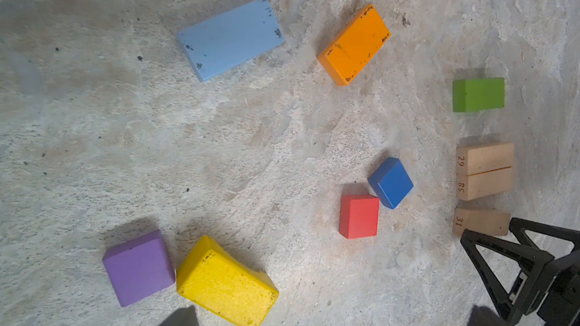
1. Which direction would be a mistaken instruction for sliding from the green brick near (474, 96) over to the blue wooden cube near (221, 42) in this image, left or right?
right
2. Which direction should the green brick near (474, 96) be pushed, toward the camera or away from the camera, so it ends up the same distance from the lens as the yellow brick near (236, 292)?
toward the camera
3. A tight bounding box around the yellow brick near (236, 292) must grow to also include the green brick near (474, 96). Which side edge has to be pushed outward, the right or left one?
right
4. Suppose you tipped the photo onto its side so its top edge faced right. Which of the green brick near (474, 96) or the blue wooden cube near (221, 42) would sit nearer the right edge?
the blue wooden cube
